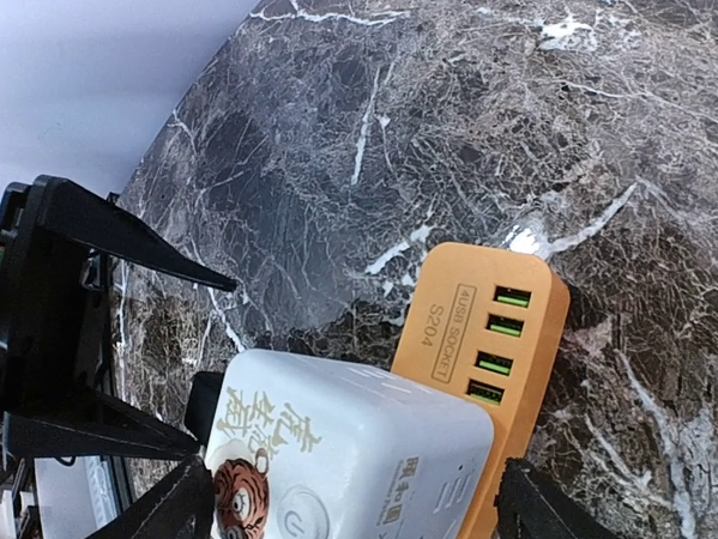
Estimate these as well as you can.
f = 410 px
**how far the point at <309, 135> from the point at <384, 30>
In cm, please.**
9.3 cm

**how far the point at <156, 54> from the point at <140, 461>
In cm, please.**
47.8 cm

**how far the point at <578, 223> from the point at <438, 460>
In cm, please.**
10.9 cm

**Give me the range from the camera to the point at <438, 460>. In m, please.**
0.085 m

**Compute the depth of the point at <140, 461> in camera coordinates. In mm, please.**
295 mm

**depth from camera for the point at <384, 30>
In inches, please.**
10.0 in

